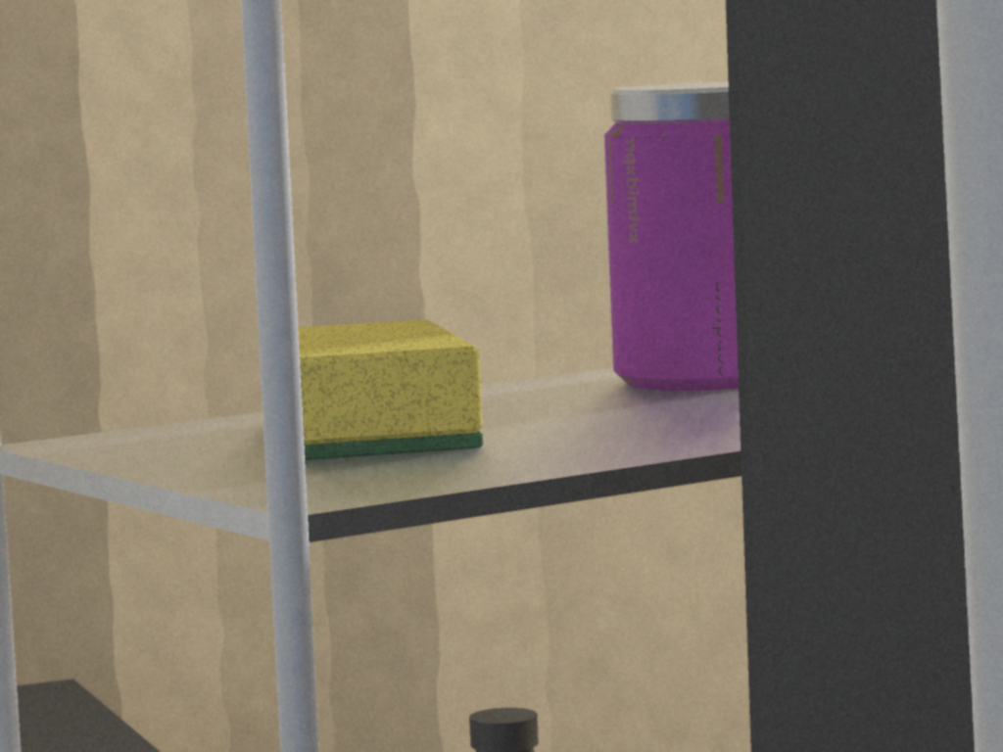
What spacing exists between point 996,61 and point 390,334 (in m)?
0.591

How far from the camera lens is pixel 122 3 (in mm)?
4074

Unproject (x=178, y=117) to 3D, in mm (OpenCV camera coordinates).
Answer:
(-414, -331, 4088)

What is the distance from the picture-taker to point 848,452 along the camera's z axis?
3.208 ft

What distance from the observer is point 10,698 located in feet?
4.317

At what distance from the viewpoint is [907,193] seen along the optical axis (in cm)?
94.9

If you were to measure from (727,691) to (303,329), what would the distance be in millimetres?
2868

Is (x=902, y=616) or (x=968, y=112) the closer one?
(x=968, y=112)

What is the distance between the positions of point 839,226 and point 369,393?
1.015 feet

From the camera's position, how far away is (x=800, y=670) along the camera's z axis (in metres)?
1.003

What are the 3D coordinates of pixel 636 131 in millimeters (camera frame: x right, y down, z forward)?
(58, -106, 1380)

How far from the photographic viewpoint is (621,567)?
4.126m

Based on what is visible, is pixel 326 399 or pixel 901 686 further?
pixel 326 399

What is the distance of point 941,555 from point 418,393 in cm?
32.9

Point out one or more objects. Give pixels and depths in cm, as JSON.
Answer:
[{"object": "jar", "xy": [671, 237], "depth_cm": 137.4}]

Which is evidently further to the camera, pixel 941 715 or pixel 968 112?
pixel 941 715

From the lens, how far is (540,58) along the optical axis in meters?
4.050

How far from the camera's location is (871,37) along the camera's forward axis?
95.2 cm
